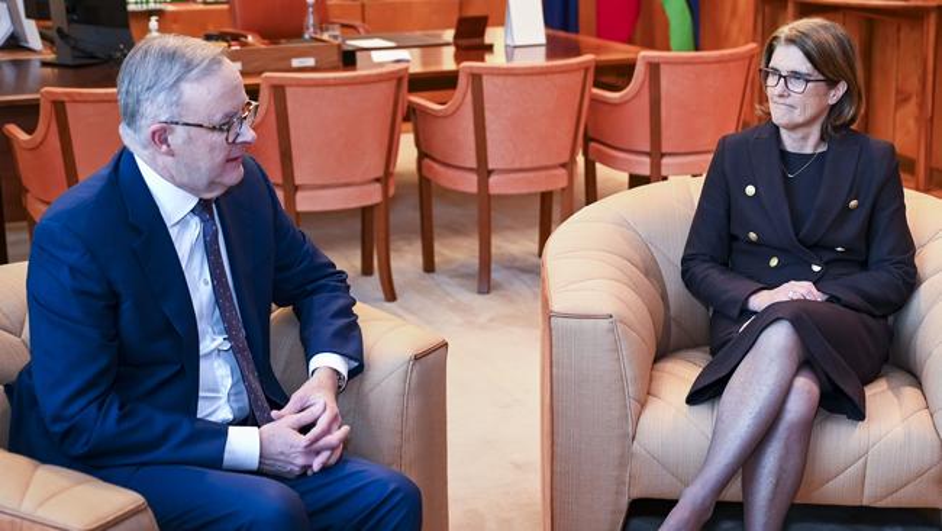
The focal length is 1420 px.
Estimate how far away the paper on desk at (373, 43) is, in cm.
640.2
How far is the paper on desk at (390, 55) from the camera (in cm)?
602.3
